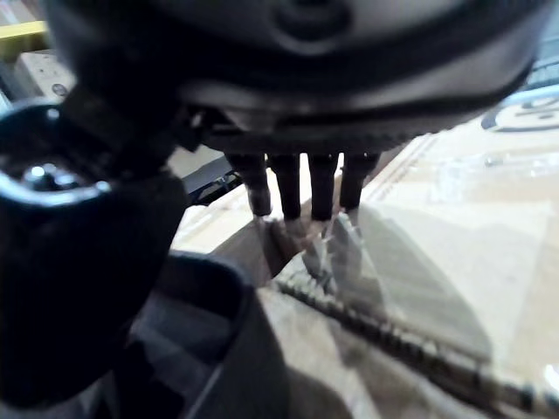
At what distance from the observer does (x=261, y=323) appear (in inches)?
3.24

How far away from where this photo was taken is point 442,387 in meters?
0.063

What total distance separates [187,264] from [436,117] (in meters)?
0.096

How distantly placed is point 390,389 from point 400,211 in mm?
77

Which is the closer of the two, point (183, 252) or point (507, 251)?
point (507, 251)

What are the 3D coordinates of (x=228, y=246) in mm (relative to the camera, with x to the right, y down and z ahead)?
(-29, 17, 135)

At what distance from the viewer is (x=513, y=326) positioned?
0.068m

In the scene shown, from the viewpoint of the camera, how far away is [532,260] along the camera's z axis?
80 millimetres

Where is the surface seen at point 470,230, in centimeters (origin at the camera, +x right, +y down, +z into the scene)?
(6.9, 0.6, 9.8)

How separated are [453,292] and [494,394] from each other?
1.07 inches

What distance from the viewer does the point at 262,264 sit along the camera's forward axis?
13.5cm

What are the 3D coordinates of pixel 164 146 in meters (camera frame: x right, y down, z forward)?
(-0.027, -0.015, 0.060)

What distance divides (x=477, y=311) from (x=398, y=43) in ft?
0.231

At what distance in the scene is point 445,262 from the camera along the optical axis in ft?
0.293

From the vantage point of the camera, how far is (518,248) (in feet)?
0.280

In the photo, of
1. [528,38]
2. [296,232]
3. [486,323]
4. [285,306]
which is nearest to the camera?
[528,38]

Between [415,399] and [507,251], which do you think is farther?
[507,251]

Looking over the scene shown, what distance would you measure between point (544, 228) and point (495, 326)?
0.047 metres

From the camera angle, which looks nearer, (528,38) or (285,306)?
(528,38)

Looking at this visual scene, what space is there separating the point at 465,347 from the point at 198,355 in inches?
3.01

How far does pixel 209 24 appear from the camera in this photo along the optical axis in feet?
0.143

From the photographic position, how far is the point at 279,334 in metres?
0.088

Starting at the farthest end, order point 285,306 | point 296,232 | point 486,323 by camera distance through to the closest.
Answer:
point 296,232, point 285,306, point 486,323
